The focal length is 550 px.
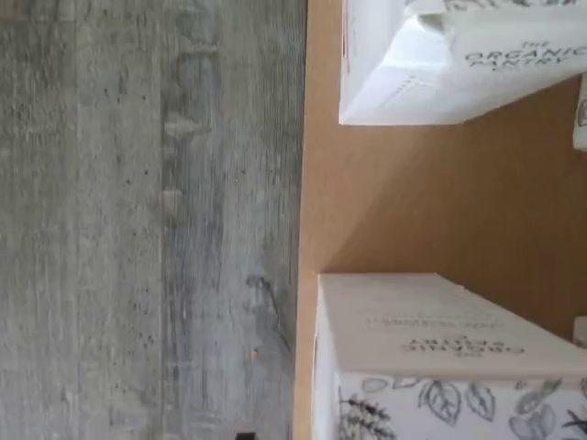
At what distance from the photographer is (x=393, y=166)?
0.30 meters

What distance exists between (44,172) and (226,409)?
0.20 m

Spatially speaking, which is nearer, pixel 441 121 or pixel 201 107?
pixel 441 121

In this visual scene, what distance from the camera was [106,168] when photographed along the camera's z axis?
366 mm

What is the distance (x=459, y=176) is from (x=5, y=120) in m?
0.29

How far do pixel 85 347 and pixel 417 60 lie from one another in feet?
1.02

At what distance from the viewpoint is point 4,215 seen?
1.201 feet

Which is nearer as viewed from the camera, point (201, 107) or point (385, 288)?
point (385, 288)

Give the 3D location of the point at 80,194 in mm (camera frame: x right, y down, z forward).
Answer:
(-146, -23, 366)

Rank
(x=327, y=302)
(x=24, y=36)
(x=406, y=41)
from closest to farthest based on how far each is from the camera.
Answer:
(x=406, y=41), (x=327, y=302), (x=24, y=36)

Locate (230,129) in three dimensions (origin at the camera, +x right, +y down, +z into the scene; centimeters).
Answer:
(-4.7, -6.7, 36.8)

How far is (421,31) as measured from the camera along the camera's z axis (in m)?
0.12

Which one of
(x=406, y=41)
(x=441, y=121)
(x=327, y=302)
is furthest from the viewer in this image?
(x=441, y=121)

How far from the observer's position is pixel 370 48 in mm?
176

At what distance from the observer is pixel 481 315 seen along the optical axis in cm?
18.2

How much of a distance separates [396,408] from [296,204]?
10.21 inches

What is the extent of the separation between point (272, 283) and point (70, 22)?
0.705ft

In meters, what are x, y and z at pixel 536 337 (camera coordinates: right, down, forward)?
(0.063, 0.029, 0.150)

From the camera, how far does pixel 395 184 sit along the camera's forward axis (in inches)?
11.85

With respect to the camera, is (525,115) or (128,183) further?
(128,183)

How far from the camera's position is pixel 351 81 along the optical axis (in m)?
0.23

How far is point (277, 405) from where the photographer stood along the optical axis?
0.38 metres

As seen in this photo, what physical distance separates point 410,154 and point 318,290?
0.09 m
